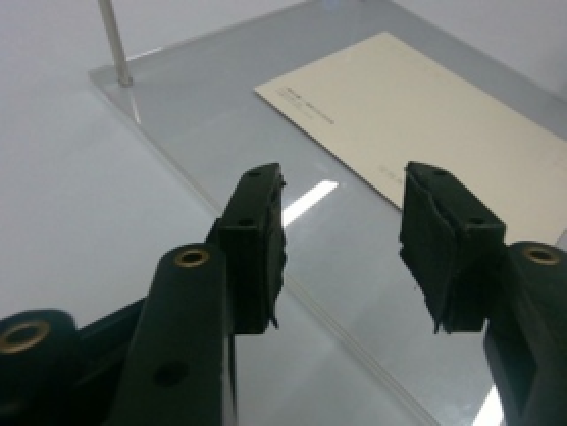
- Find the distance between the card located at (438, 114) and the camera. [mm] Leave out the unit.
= 241
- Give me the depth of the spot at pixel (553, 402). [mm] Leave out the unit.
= 52
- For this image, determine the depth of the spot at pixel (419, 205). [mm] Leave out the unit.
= 96
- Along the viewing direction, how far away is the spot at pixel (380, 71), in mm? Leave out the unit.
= 265
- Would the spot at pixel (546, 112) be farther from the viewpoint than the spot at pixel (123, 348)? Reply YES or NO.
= YES.
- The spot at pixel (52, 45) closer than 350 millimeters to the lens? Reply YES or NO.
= YES.
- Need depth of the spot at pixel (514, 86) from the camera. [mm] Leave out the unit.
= 270
